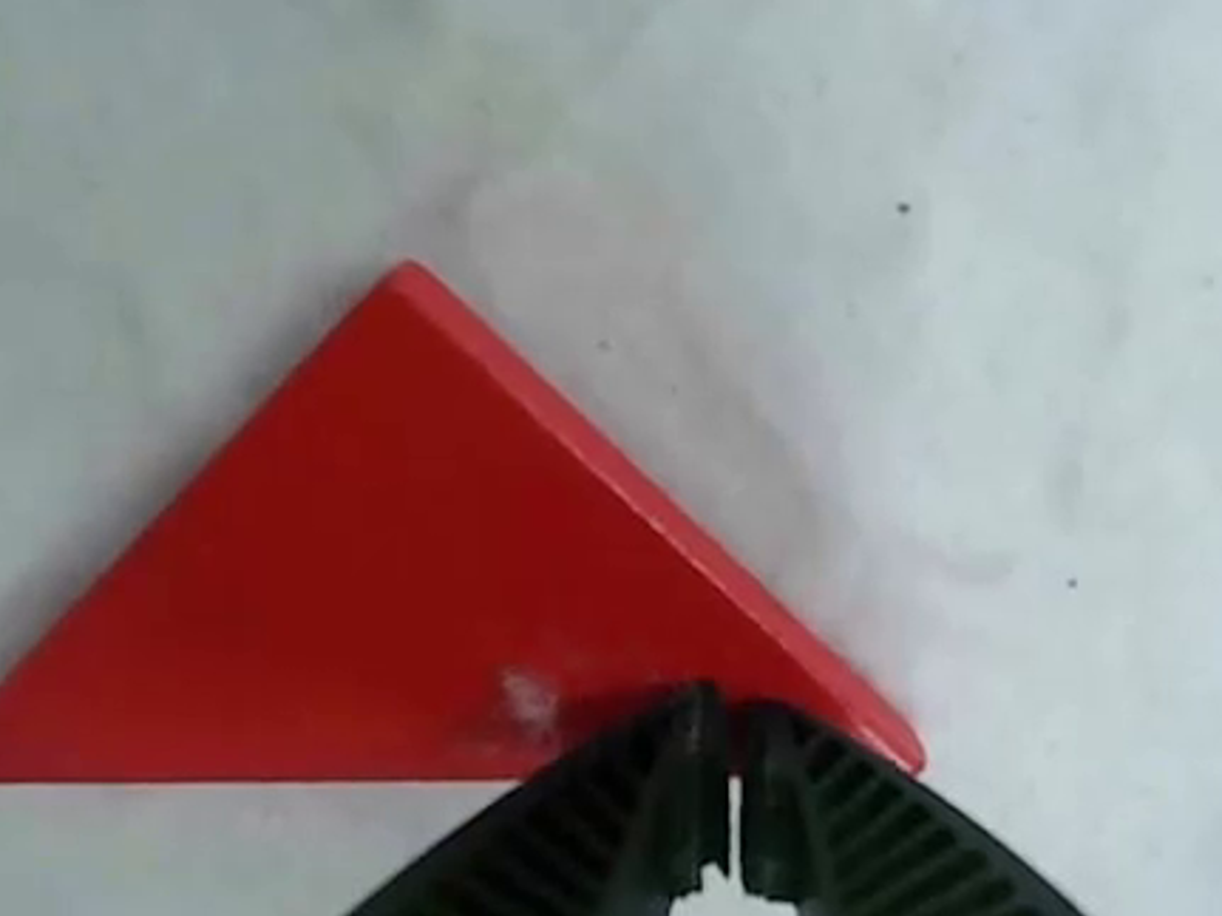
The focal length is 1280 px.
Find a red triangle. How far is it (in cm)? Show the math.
Pixel: (415, 577)
Edges: (421, 267), (425, 778)
Apparent size = sqrt((425 - 421)**2 + (778 - 267)**2) = 511 px
True size ~ 5.0 cm
Distance from the camera = focal length * true size / apparent size = 1280 * 5.0 / 511 = 12.5 cm
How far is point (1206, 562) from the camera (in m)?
0.128
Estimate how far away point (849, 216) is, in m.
0.117
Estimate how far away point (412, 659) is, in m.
0.123
